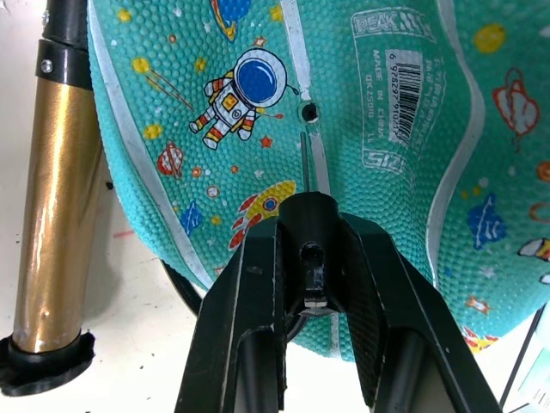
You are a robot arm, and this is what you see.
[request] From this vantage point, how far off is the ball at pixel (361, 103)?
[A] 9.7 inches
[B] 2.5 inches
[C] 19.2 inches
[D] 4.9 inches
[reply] D
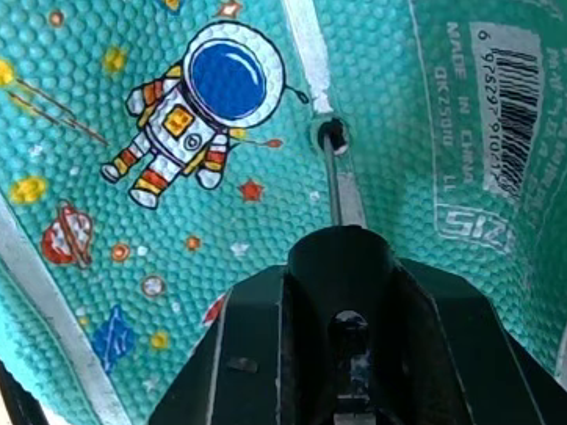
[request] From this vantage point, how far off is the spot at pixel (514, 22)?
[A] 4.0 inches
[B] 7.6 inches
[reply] A
